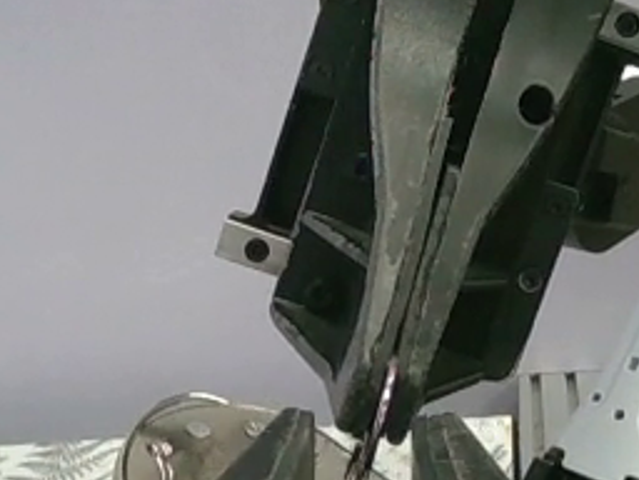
The spot at pixel [41, 136] or the spot at pixel [428, 133]: which one is nearer the camera?
Answer:
the spot at pixel [428, 133]
Is the spot at pixel [400, 343] nearer to the point the photo was taken from than the spot at pixel [290, 401]? (Y/N)
Answer:
Y
Compute the norm of the vector from the spot at pixel [38, 218] to the spot at pixel [290, 401].
Answer:
~270 millimeters
Need depth of the spot at pixel [310, 403] from the camera.
Answer:
~878 millimeters
depth of the spot at pixel [38, 218]
Answer:
~834 millimeters
How much is the distance from the spot at pixel [41, 136] to the spot at pixel [91, 233]?
Answer:
~90 millimeters
Estimate the distance from the camera to the spot at pixel [91, 233].
Answer:
~833 millimeters
The spot at pixel [428, 133] from the spot at pixel [310, 403], distance?
Answer:
~711 millimeters
